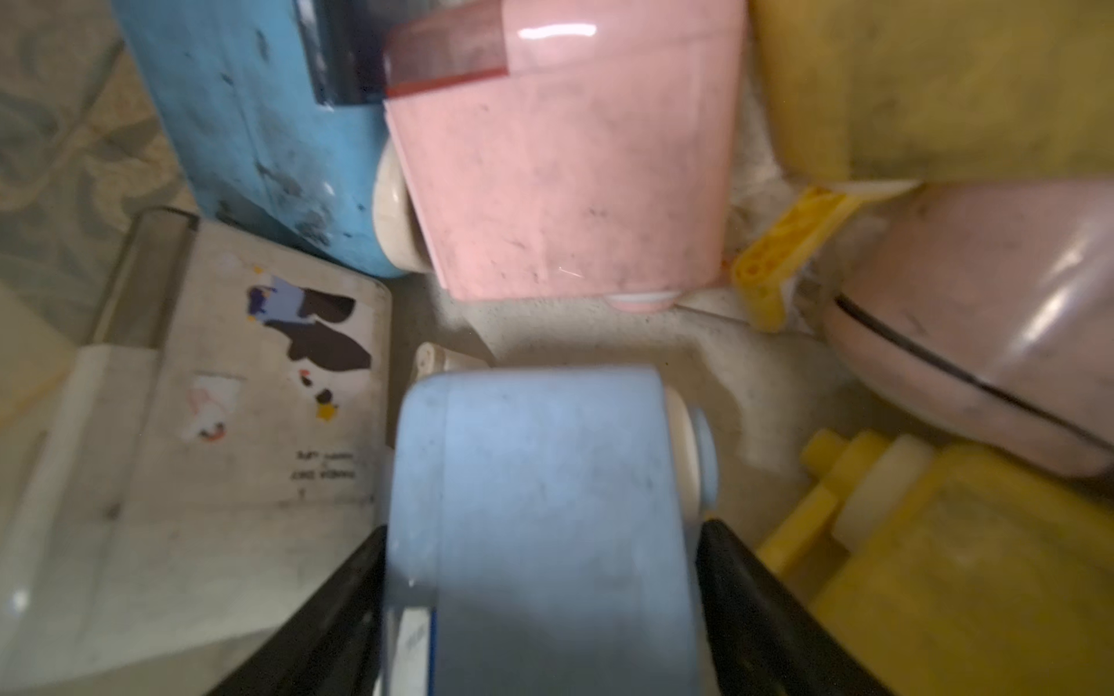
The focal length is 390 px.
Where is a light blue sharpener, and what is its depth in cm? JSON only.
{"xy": [543, 482], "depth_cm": 7.7}
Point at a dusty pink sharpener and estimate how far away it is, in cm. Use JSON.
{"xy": [976, 326], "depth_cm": 8.2}
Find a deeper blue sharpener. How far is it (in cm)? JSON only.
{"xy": [259, 131], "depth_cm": 9.6}
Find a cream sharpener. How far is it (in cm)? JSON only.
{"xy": [242, 392], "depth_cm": 8.9}
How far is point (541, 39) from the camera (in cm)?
7.6
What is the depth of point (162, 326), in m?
0.084
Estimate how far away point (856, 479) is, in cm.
9.6
